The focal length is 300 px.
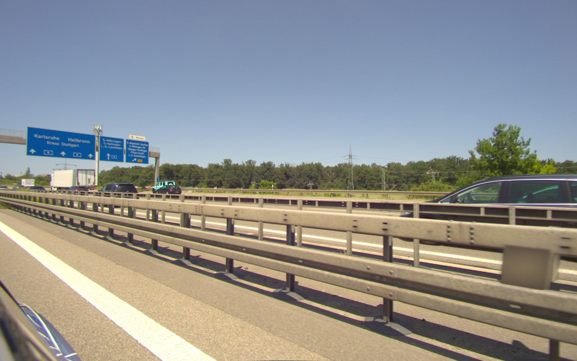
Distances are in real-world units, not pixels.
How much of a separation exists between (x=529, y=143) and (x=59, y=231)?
105 feet

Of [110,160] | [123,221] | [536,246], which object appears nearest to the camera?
[536,246]

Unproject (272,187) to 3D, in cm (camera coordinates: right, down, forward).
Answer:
(-139, 91, 3667)

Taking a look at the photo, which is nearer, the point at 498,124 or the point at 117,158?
the point at 498,124

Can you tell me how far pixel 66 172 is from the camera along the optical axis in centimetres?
5301

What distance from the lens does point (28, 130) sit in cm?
4454

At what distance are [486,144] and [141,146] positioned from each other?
5425 centimetres

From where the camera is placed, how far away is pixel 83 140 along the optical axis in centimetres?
4971

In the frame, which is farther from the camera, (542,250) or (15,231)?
(15,231)

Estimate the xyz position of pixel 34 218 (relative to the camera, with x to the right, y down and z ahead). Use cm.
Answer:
(-1178, 180, 1415)

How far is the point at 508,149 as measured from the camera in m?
25.6

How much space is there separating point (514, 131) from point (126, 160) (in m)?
56.5

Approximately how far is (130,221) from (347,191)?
70.0ft

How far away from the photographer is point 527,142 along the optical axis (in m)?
25.2

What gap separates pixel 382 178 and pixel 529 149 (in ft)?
115

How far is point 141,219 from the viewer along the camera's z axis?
14433mm

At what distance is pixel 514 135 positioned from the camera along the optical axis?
1015 inches

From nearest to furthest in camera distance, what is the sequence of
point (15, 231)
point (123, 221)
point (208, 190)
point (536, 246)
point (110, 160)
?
point (536, 246) < point (15, 231) < point (123, 221) < point (208, 190) < point (110, 160)

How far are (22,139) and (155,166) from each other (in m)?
20.3

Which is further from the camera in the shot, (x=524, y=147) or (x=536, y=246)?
(x=524, y=147)

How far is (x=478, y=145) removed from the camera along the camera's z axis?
2733cm

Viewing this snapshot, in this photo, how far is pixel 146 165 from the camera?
2253 inches

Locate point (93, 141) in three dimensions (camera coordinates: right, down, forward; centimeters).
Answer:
(-3231, -622, 5079)
